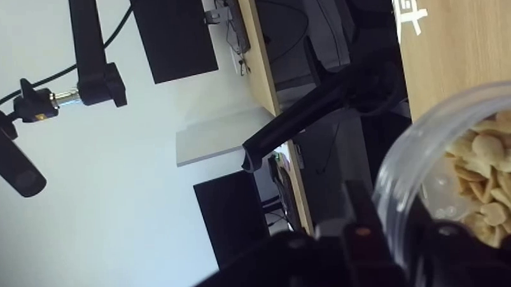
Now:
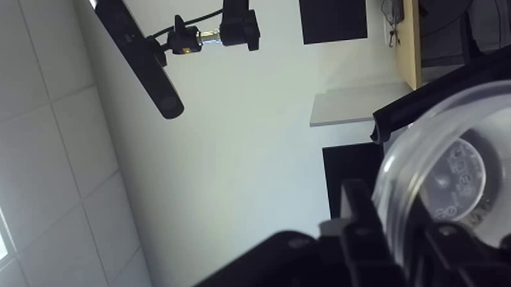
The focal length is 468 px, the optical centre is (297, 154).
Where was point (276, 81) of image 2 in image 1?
[131, 125]
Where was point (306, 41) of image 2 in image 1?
[157, 80]
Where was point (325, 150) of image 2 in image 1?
[196, 187]
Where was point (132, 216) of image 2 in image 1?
out of view
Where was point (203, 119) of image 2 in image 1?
[57, 182]
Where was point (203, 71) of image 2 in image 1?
[44, 127]
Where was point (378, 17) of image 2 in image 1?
[225, 48]
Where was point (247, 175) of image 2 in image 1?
[116, 230]
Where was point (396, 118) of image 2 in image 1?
[265, 143]
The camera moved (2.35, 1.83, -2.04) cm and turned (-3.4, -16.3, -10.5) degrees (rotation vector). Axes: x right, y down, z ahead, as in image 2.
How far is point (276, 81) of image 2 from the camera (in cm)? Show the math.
Same point in image 1: (131, 125)
Lens distortion: small
Without the rotation = (131, 125) rotated by (3.4, 16.3, 10.5) degrees = (279, 83)
Shift in x = 279 - 276 = 3 px, too small to triangulate
Estimated depth ≈ 300.1 cm
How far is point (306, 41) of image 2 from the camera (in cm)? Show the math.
Same point in image 1: (157, 80)
Lens distortion: small
Without the rotation = (157, 80) rotated by (3.4, 16.3, 10.5) degrees = (310, 43)
Shift in x = 310 - 306 = 4 px, too small to triangulate
Estimated depth ≈ 257.4 cm
